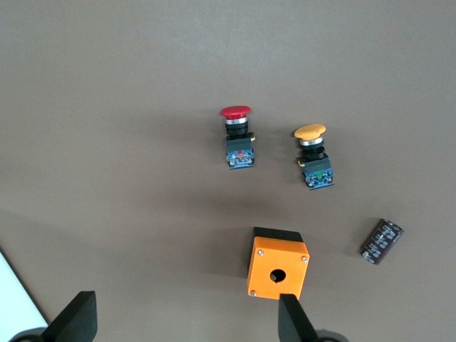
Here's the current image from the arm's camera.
> quick check: the red-capped button left or right of the tool tip
[A] right
[B] left
A
> Work out whether, in its camera frame, the gripper shifts up or down to point straight at the red-capped button.
[A] up
[B] down
A
> what's the forward distance to the red-capped button from the fingertips along the gripper's axis
[A] 14 centimeters
[B] 9 centimeters
[C] 38 centimeters
[D] 23 centimeters
D
